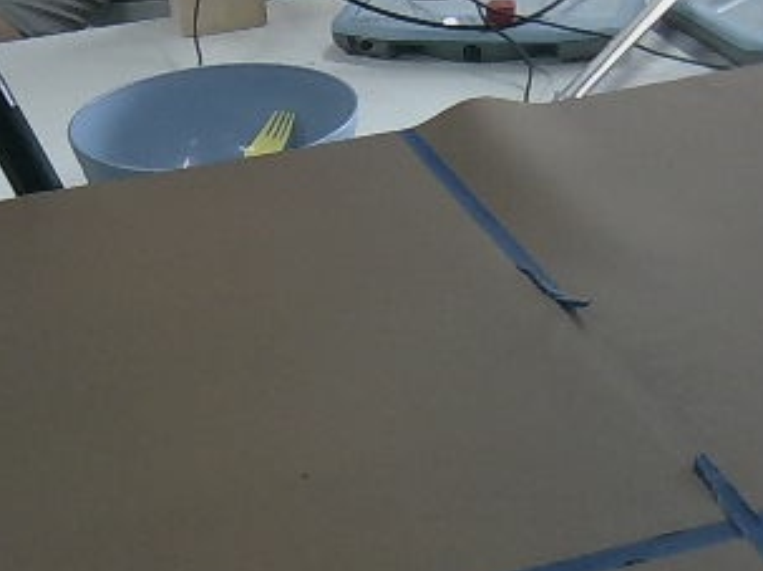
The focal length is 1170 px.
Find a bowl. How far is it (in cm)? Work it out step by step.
Location: (185, 116)
Opposite edges: (72, 139), (352, 88)
Size in pixels = sqrt((352 - 72)**2 + (139 - 88)**2) = 285 px
True size ~ 19.3 cm
Distance = focal length * true size / size in pixels = 1170 * 19.3 / 285 = 79.2 cm
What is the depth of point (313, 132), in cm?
84.3
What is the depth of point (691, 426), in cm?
45.9
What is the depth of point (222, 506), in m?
0.438
